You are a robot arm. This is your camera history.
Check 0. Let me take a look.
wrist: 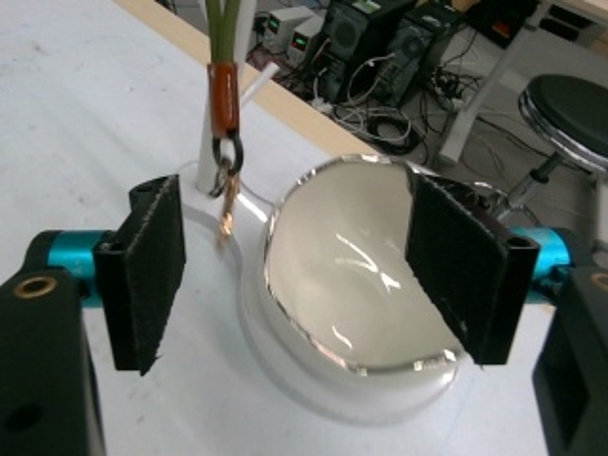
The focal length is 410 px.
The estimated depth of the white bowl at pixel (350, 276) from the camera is 30.2 cm.
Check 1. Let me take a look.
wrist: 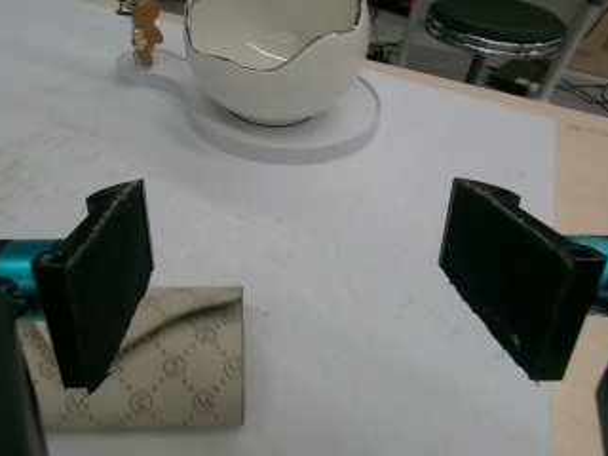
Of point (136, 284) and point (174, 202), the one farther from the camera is point (174, 202).
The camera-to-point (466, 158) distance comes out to 34.0 cm.
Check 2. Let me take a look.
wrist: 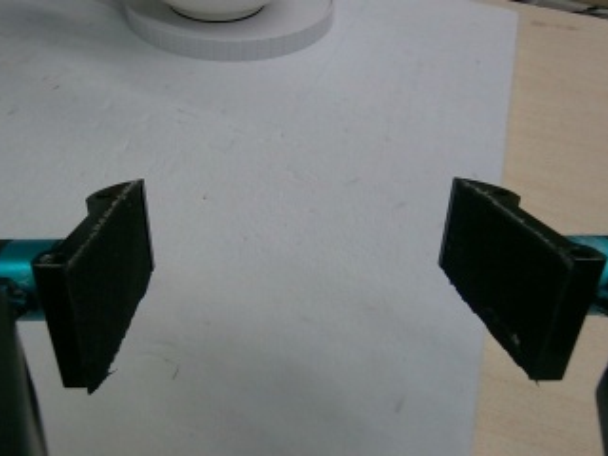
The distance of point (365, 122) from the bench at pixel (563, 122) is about 15.3 cm.
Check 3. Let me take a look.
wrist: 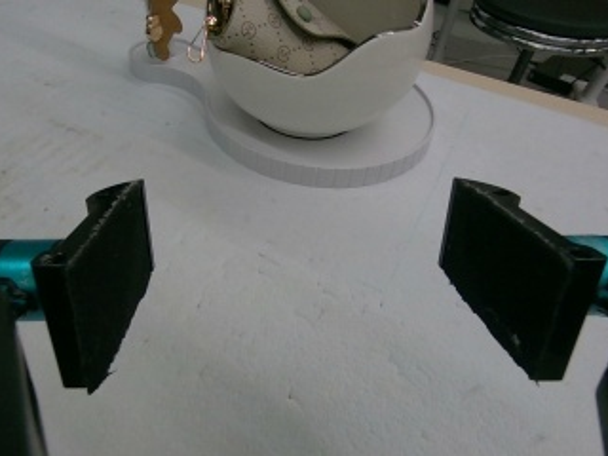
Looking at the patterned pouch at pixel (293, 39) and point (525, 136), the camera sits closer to the patterned pouch at pixel (293, 39).
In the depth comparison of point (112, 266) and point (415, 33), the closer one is point (112, 266).
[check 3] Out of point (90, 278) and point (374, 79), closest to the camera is point (90, 278).
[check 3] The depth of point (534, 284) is 8.4 cm.
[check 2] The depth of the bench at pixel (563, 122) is 30.6 cm.
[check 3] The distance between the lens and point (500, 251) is 9.2 cm.
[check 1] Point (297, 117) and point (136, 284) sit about 23.1 cm from each other.
